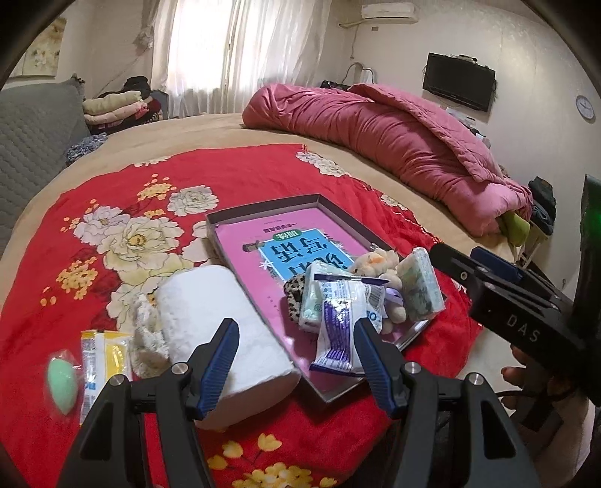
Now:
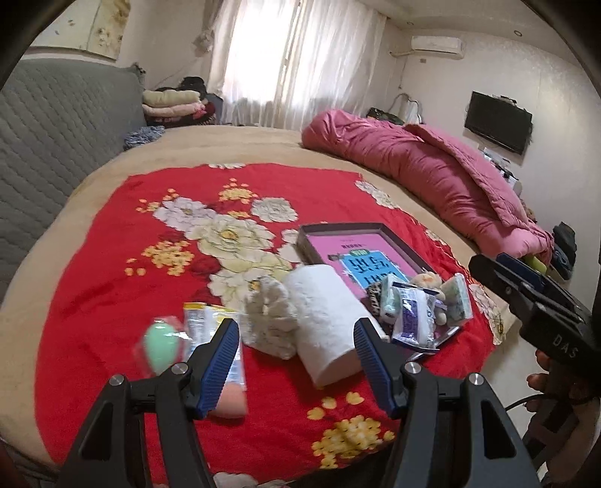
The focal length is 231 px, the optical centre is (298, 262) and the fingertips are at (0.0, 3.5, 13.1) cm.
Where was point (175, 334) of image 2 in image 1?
[72, 370]
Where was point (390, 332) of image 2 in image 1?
[313, 351]
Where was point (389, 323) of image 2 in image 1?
[314, 334]
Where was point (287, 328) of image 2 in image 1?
[158, 360]
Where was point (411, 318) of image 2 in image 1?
[338, 329]
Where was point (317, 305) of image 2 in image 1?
[180, 330]
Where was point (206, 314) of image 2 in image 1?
[96, 343]
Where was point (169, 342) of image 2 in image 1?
[65, 380]
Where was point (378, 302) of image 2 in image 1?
[299, 304]
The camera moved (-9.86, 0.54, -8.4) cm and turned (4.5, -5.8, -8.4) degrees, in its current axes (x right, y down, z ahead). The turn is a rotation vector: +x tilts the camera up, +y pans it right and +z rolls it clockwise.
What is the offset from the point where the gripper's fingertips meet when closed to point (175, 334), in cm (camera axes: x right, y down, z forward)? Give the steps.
Match in image 1: (72, 370)
Lens distortion: too large to triangulate
Estimated depth ≈ 22.7 cm
Right of the camera ≈ -13.9 cm
Down from the camera ≈ 8.2 cm
Offset = (right, down, depth) − fingertips = (-13.9, 8.2, 22.7) − (0.0, 3.5, 13.1) = (-13.9, 4.7, 9.6) cm
Is that point where the fingertips would close? no
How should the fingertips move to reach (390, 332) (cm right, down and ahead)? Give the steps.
Match in image 1: (313, 351)
Lens distortion: too large to triangulate
Estimated depth ≈ 29.7 cm
Right of the camera ≈ 13.1 cm
Down from the camera ≈ 9.9 cm
Offset = (right, down, depth) − fingertips = (13.1, 9.9, 29.7) − (0.0, 3.5, 13.1) = (13.1, 6.4, 16.6) cm
Is that point where the fingertips would close? no
